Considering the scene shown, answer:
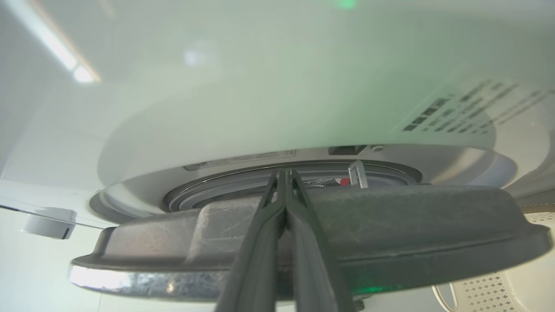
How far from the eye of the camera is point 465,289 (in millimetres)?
392

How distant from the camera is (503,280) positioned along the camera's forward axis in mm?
389
